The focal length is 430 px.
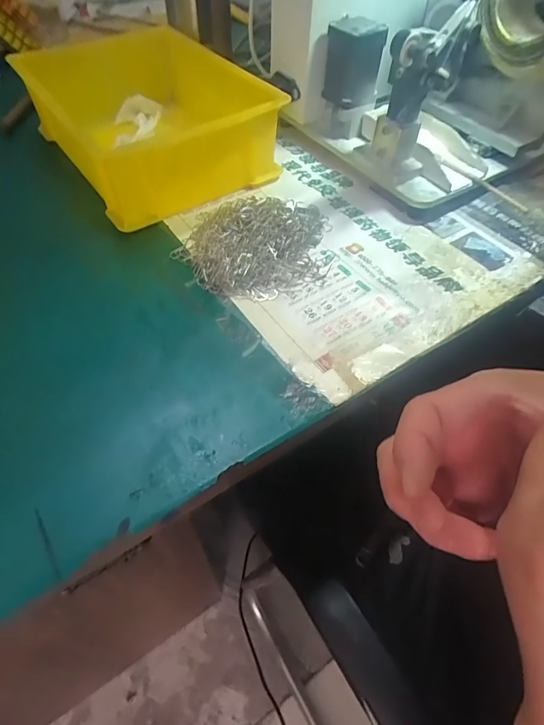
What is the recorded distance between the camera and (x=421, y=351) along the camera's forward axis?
0.988 feet

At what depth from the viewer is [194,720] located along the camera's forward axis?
2.459ft

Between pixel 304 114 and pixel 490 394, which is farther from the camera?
pixel 304 114

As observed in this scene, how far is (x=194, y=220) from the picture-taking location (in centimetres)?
38.5

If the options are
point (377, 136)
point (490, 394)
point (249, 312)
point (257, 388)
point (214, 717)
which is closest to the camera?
point (490, 394)

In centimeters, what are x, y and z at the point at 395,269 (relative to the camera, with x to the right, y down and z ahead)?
(10.1, -7.6, 35.1)

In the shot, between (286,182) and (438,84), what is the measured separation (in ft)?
0.49

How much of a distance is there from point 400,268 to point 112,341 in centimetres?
23.1

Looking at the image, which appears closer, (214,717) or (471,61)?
(471,61)

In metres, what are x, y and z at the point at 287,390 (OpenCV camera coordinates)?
(0.010, 0.018, 0.279)

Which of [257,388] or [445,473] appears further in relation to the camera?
[257,388]

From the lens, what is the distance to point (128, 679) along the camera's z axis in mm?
772

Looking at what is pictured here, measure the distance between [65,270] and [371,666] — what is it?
0.38m

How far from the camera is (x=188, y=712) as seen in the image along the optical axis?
755 millimetres

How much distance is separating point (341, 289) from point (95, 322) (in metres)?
0.19

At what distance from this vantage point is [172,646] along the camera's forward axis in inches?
31.84

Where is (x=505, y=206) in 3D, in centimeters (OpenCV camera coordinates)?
(21.6, -14.4, 39.8)

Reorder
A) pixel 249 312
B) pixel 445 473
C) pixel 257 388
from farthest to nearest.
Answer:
1. pixel 249 312
2. pixel 257 388
3. pixel 445 473

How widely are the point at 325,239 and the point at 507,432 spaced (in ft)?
0.75

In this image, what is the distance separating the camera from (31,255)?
1.185ft

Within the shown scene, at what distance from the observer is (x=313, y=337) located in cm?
30.6

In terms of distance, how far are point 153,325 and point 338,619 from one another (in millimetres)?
267

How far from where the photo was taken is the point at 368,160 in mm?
403
